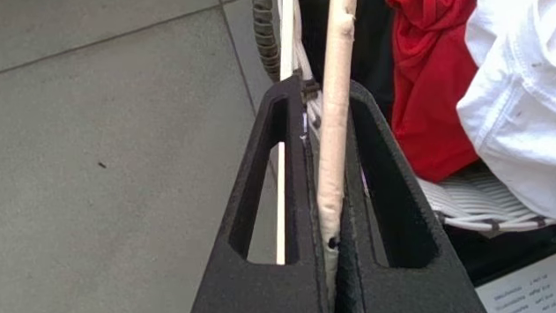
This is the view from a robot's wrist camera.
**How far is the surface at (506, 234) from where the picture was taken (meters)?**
0.568 m.

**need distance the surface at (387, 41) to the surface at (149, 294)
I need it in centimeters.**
47.3 cm.

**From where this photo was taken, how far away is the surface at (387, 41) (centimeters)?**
43.7 cm.

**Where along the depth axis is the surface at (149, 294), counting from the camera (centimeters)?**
74.4 cm.

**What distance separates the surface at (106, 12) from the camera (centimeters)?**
68.5 cm.

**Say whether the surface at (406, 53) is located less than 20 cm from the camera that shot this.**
No.

